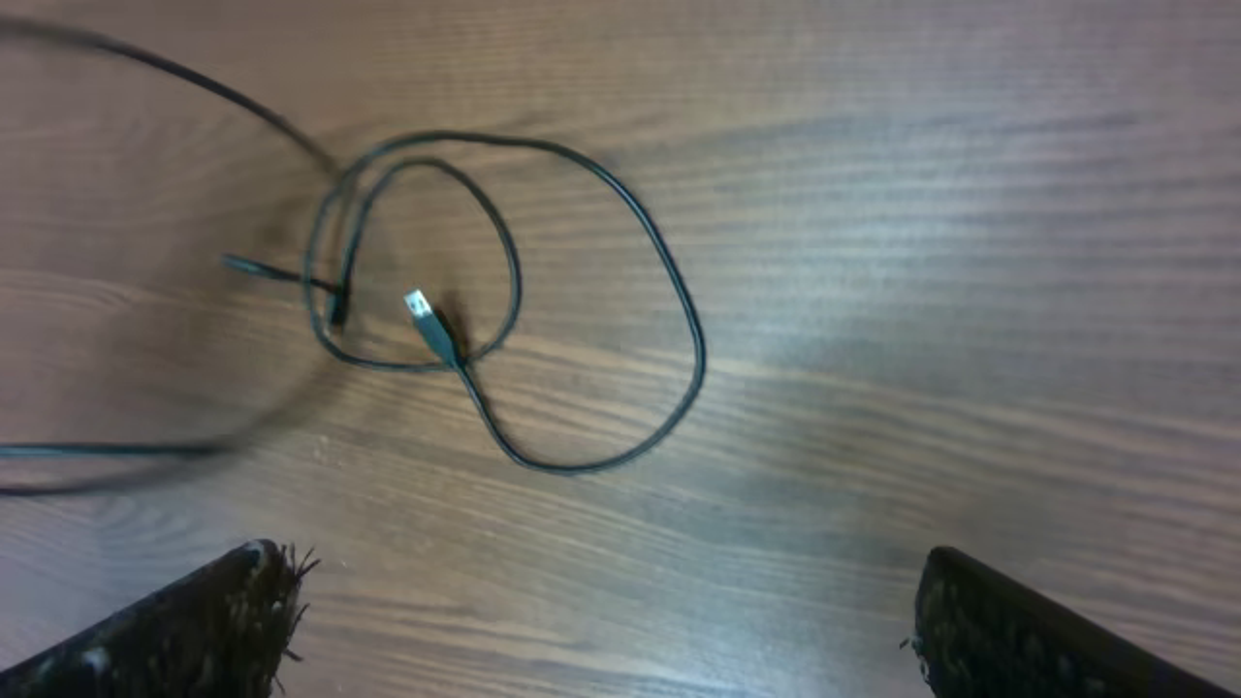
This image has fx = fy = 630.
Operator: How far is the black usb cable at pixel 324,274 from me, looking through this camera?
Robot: Around 15.6 inches.
